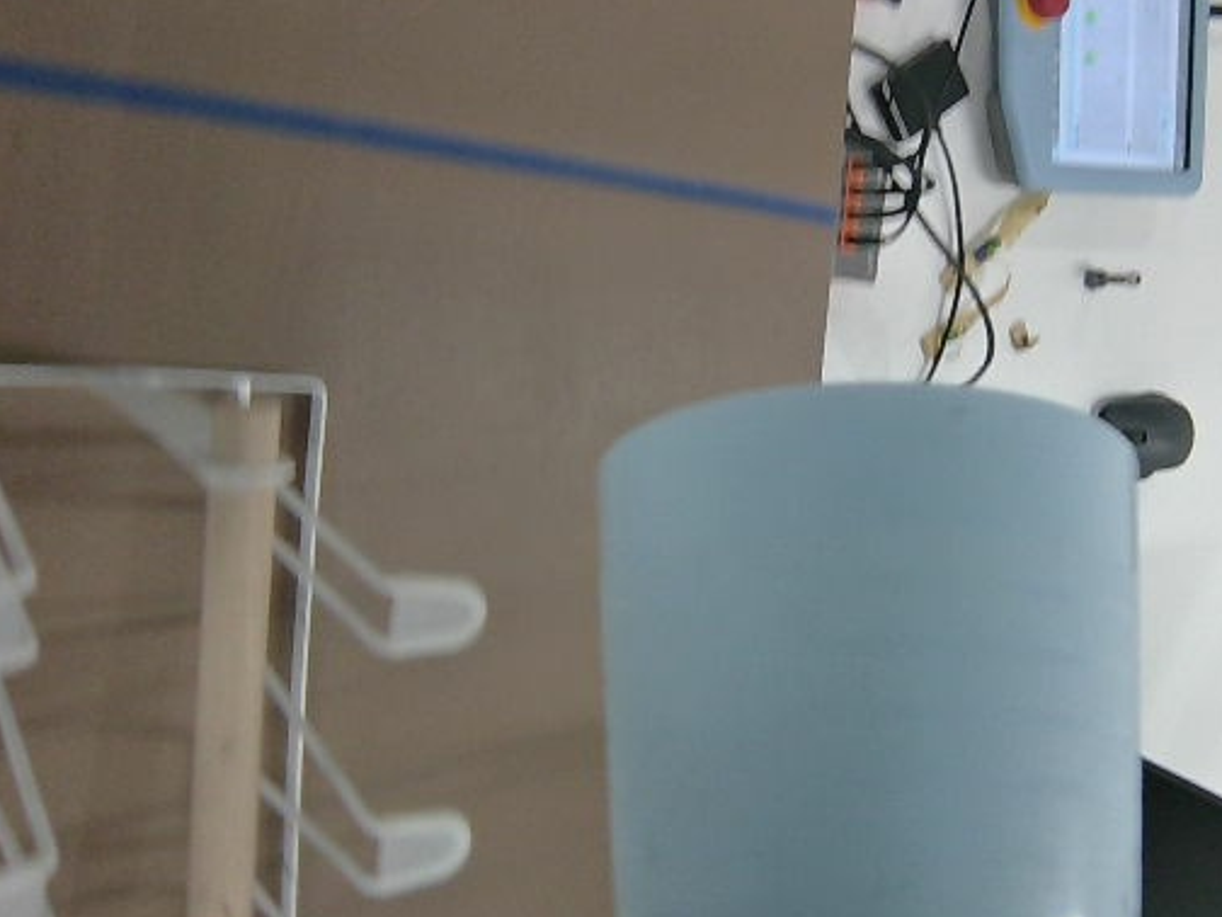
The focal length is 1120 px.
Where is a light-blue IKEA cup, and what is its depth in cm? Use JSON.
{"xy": [869, 588], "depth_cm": 10.3}
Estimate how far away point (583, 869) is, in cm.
51.7
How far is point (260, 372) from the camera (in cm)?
40.5
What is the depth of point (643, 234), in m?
0.49
